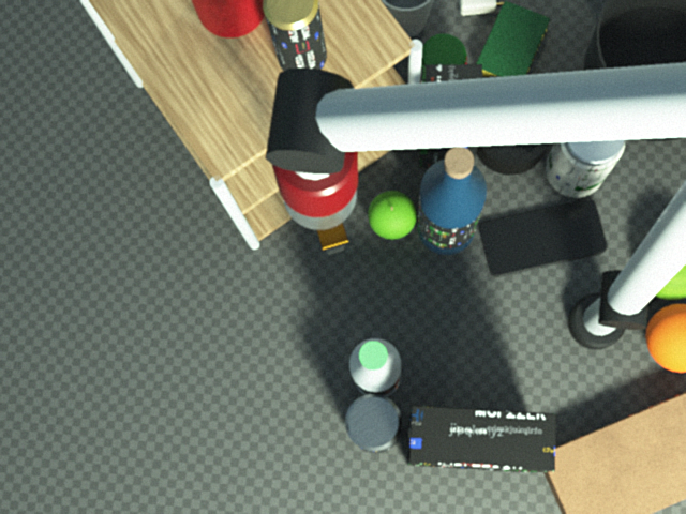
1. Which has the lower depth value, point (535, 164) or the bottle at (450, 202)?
The bottle at (450, 202).
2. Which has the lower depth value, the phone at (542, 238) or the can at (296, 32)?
The can.
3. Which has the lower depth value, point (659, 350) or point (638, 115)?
Point (638, 115).
